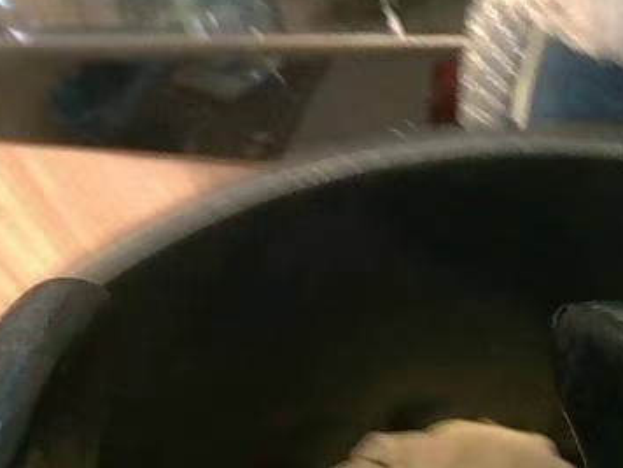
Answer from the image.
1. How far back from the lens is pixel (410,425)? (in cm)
around 28.7cm
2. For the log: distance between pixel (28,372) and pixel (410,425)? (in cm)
around 23.5cm
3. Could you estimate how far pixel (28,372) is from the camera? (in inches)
around 2.8in
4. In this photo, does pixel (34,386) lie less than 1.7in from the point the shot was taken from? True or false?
false
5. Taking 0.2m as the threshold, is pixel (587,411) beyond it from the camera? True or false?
false
